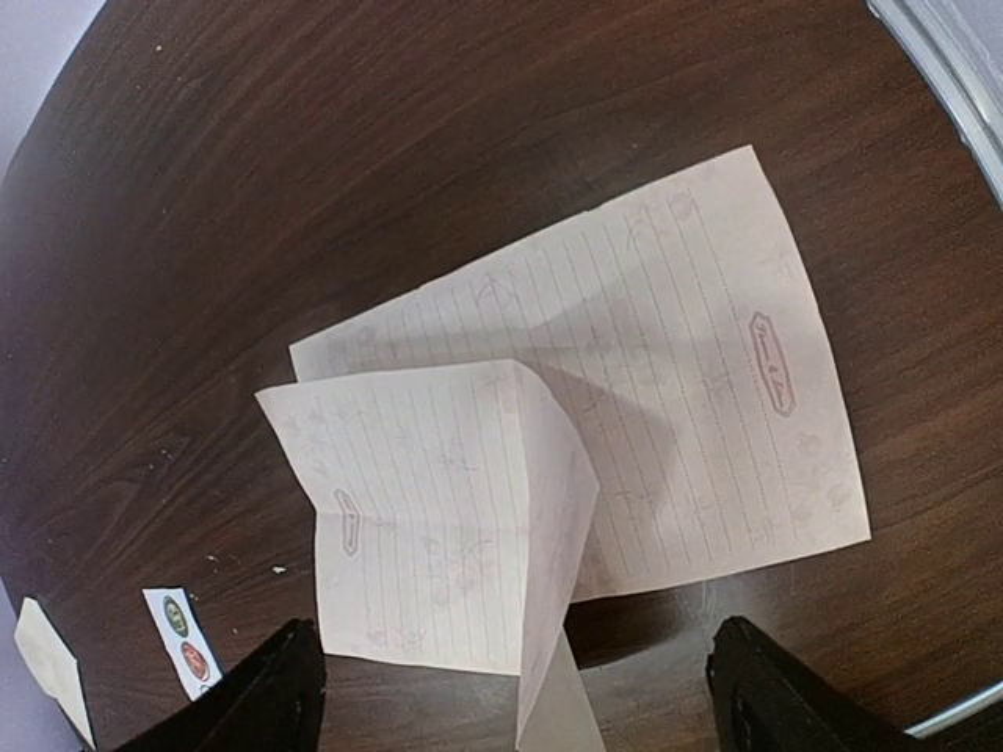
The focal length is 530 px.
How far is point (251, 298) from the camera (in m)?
0.24
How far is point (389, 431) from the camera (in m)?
0.22
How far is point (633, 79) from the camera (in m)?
0.17
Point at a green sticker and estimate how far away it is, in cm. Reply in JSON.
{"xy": [176, 618], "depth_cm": 29.9}
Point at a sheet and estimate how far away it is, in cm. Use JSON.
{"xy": [660, 309], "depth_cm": 17.7}
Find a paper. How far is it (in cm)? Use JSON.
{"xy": [196, 666], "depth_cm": 29.7}
